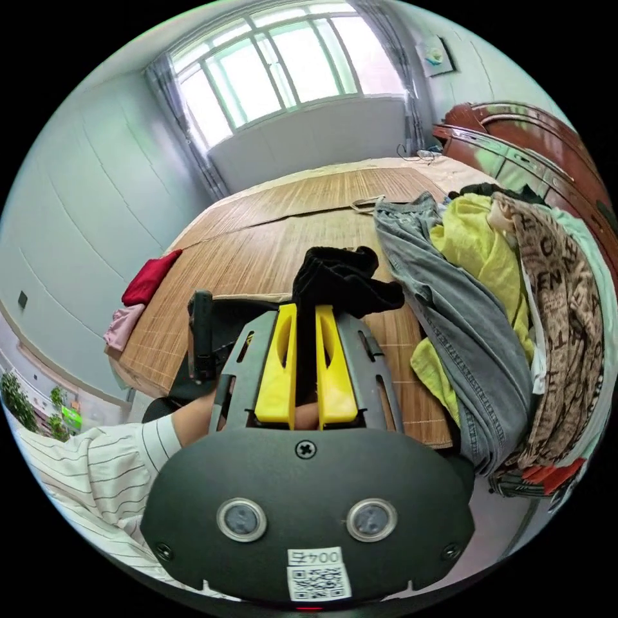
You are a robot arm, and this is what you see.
1. Compare the depth of the spot at pixel 268,272 and the spot at pixel 440,255; which is closer to the camera?
A. the spot at pixel 440,255
B. the spot at pixel 268,272
A.
2. i need the depth for the spot at pixel 287,255
A. 22.0 inches
B. 13.0 inches
A.
3. depth of the spot at pixel 230,230
A. 33.0 inches
B. 22.6 inches
C. 15.5 inches
D. 10.6 inches
A.
4. ok so the spot at pixel 318,230 and the spot at pixel 442,218, which one is further away from the camera in this shot
A. the spot at pixel 442,218
B. the spot at pixel 318,230
B.
5. Distance of the spot at pixel 318,230 relative to the spot at pixel 380,168?
A. 21.0 inches
B. 33.8 inches
C. 13.0 inches
B.
6. How far away from the viewer does the spot at pixel 380,168 sit?
A. 141.5 inches
B. 89.5 inches
C. 56.6 inches
D. 35.8 inches
D.
